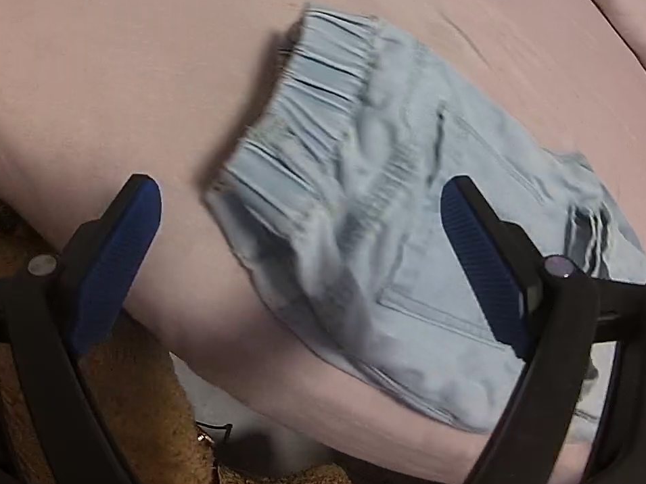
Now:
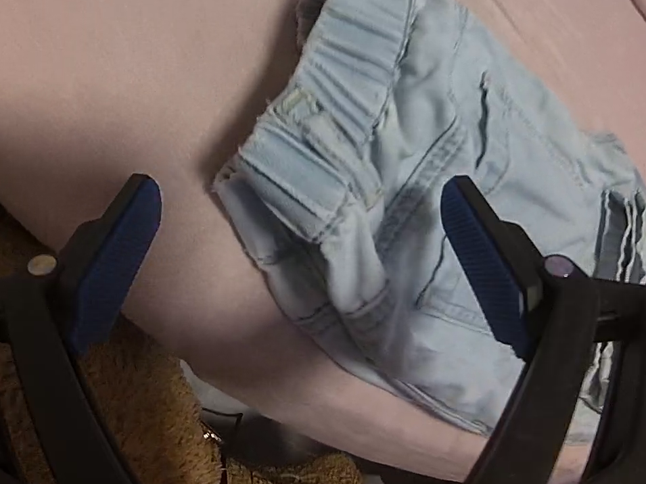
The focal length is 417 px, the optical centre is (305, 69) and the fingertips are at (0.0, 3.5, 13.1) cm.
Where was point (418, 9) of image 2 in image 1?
[377, 50]
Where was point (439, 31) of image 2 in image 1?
[395, 68]
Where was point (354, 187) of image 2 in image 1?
[319, 196]
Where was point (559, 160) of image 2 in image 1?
[516, 177]
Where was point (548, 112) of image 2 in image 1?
[506, 134]
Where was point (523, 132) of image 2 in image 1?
[479, 153]
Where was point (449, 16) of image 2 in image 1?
[406, 55]
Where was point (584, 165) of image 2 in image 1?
[544, 182]
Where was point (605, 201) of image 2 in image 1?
[571, 214]
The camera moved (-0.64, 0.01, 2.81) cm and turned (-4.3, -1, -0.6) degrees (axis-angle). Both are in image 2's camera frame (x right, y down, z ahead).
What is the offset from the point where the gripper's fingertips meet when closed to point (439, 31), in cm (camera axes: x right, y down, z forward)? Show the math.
Same point in image 1: (395, 68)
Lens distortion: too large to triangulate
Depth by eye: about 13.6 cm
Right of the camera = (x - centre x) * depth / focal length = (439 - 305) * 13.6 / 417 = 4.4 cm
Down from the camera = (y - centre y) * depth / focal length = (31 - 69) * 13.6 / 417 = -1.2 cm
Offset = (right, down, depth) - fingertips = (4.4, -1.2, 13.6) - (0.0, 3.5, 13.1) = (4.4, -4.7, 0.5) cm
Between the fingers? no
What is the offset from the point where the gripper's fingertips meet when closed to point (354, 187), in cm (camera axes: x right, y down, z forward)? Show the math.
Same point in image 1: (319, 196)
Lens distortion: small
Corrected for the turn = (319, 196) rotated by (4.3, 1, 0.6) degrees = (325, 163)
Parallax in x = 325 - 354 = -29 px
Pixels from centre = 325 - 305 = 20 px
Depth = (focal length * move right - pixels from centre * move ahead) / parallax = (417 * (-0.64) - 20 * 2.81) / (-29) = (-266.88 - 56.2) / (-29) = -323.08 / (-29) = 11.1 cm
Right of the camera = (x - centre x) * depth / focal length = (354 - 305) * 11.1 / 417 = 1.3 cm
Down from the camera = (y - centre y) * depth / focal length = (187 - 69) * 11.1 / 417 = 3.1 cm
Offset = (right, down, depth) - fingertips = (1.3, 3.1, 11.1) - (0.0, 3.5, 13.1) = (1.3, -0.4, -2.0) cm
Between the fingers? yes
